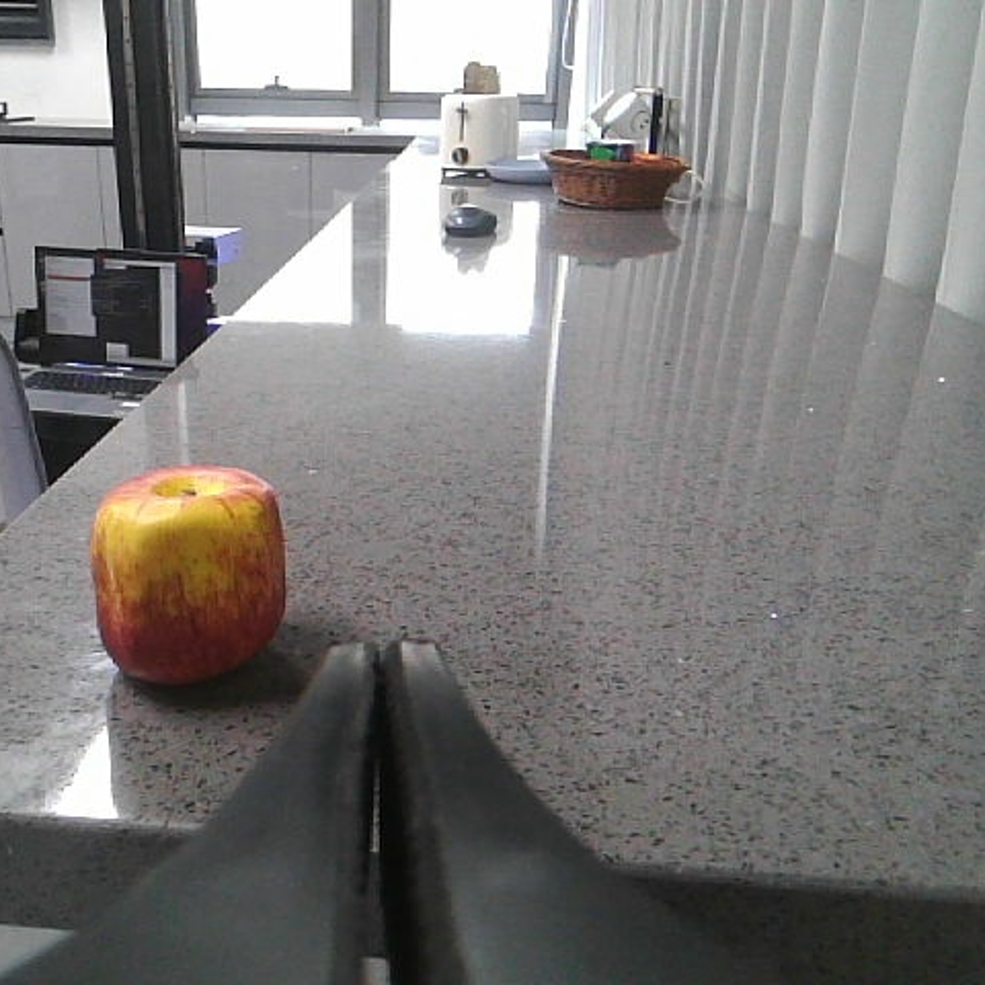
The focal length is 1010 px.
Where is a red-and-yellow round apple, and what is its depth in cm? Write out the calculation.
Pixel: (187, 548)
Edge pixels: (180, 466), (199, 681)
Size in the image = sqrt((199 - 180)^2 + (681 - 466)^2) = 216 px
Actual size: about 7.6 cm
Depth = focal length * actual size / size in the image = 1010 * 7.6 / 216 = 35.5 cm
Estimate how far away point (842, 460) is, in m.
0.580
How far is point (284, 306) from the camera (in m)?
0.955
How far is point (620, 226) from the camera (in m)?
1.504
